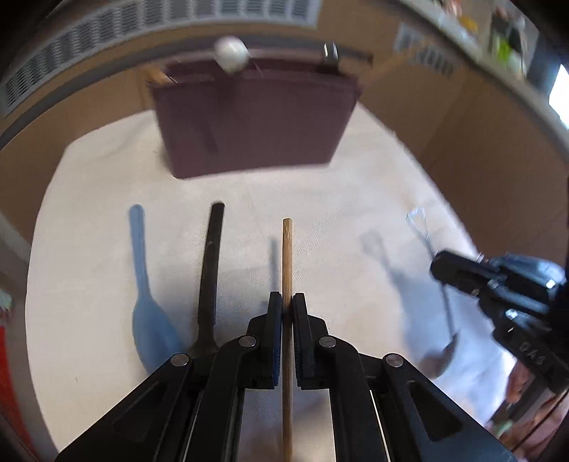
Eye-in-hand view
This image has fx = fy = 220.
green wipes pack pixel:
not in view
point [144, 238]/point [255, 403] closer to camera:
point [255, 403]
blue spoon pixel:
[142, 284]
nearer item, point [118, 113] vs the black utensil handle at [210, 270]:
the black utensil handle at [210, 270]
